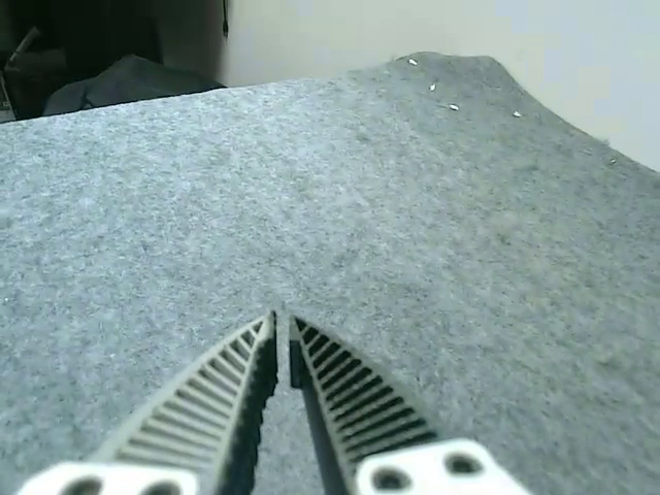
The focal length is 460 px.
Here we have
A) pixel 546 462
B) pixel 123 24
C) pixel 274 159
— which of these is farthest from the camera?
pixel 123 24

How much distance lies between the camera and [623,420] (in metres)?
0.242

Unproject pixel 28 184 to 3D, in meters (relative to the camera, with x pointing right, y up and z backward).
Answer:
(-0.186, 0.043, -0.288)

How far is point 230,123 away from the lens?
36.8cm

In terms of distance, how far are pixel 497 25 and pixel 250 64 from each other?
52.6 centimetres

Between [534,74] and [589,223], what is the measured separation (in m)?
0.263

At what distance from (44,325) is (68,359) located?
2.4 centimetres

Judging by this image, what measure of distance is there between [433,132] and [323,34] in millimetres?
430

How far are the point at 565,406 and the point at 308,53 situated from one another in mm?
712

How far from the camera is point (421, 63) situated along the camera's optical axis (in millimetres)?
500

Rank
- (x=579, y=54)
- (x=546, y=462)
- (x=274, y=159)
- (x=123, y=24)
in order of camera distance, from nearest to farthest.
1. (x=546, y=462)
2. (x=274, y=159)
3. (x=579, y=54)
4. (x=123, y=24)

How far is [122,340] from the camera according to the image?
9.06 inches

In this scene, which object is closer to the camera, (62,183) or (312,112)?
(62,183)

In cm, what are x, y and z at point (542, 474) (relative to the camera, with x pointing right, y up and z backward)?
(9.7, -10.1, -21.4)

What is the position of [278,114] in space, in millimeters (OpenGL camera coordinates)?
(-43, 117, -390)

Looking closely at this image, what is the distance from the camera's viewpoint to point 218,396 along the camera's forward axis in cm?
9.6

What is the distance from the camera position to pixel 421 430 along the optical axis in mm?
87

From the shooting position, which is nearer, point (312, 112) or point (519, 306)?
point (519, 306)

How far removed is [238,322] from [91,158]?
0.163 m

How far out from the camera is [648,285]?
316 millimetres

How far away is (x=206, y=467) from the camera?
3.11 inches

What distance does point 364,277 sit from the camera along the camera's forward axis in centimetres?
28.4
